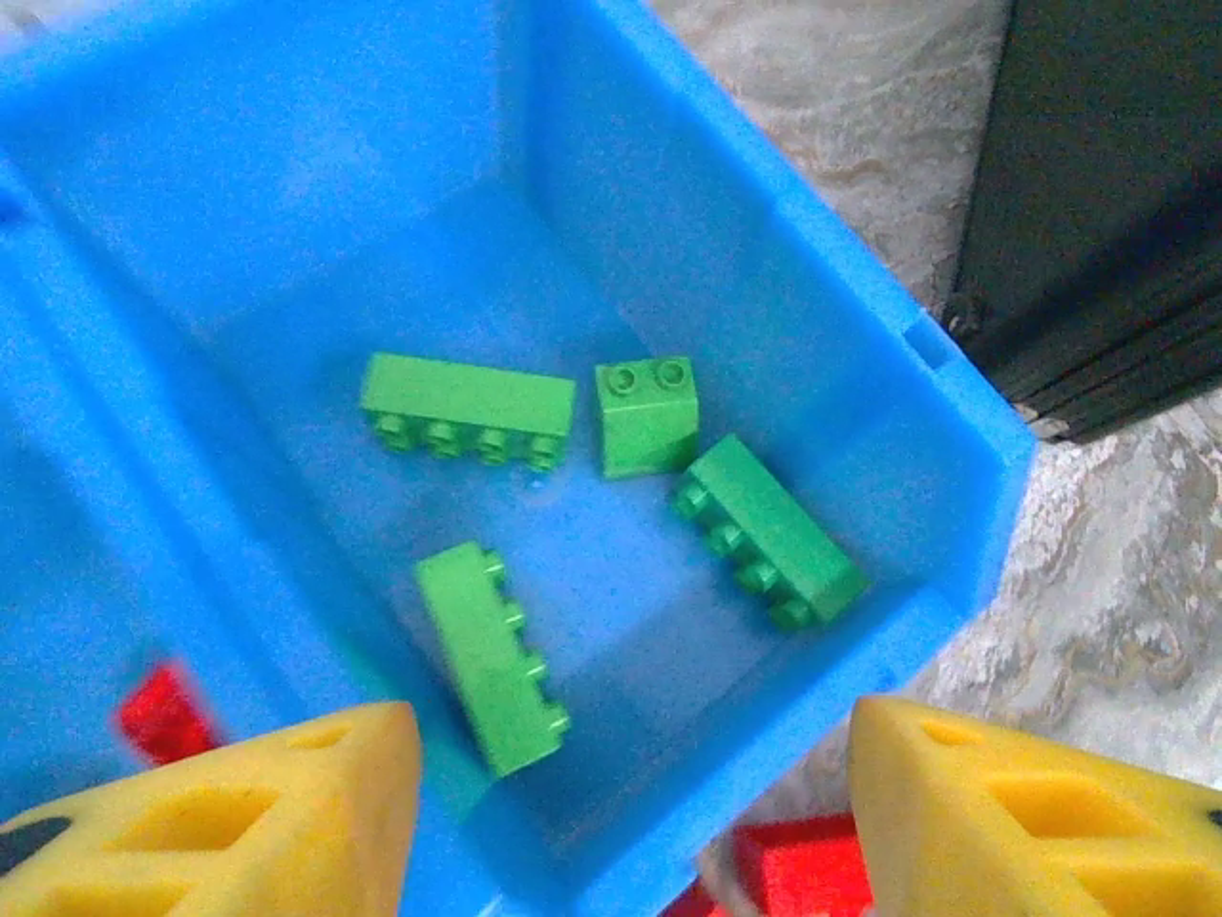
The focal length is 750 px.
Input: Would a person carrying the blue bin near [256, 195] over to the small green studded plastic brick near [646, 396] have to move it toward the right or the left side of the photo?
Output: Right
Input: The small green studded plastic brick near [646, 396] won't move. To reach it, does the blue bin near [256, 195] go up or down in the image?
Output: Down
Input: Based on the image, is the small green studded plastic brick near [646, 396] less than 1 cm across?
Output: No
